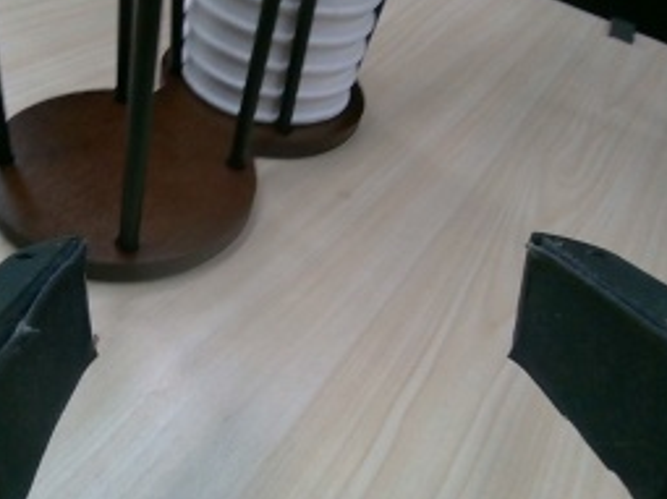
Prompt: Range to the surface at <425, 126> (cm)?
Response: From the lens, the surface at <425, 126> is about 32.2 cm away.

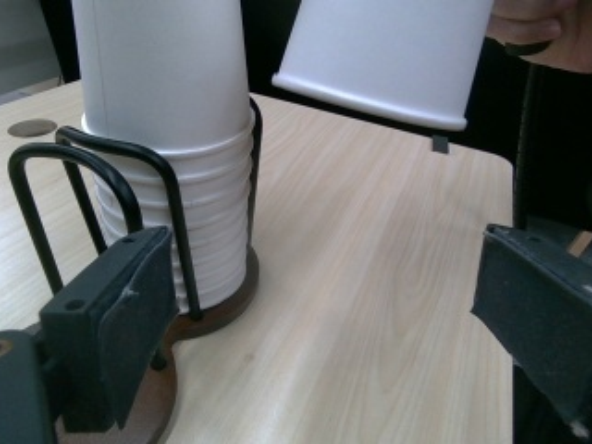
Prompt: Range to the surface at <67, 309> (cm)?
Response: From the lens, the surface at <67, 309> is about 6.2 cm away.

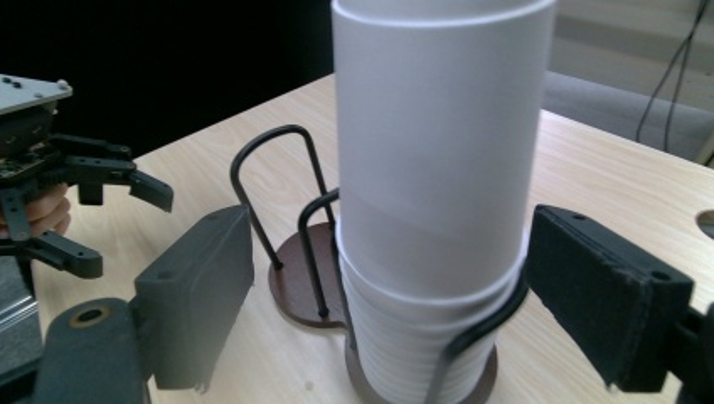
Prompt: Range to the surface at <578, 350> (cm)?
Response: From the lens, the surface at <578, 350> is about 26.3 cm away.

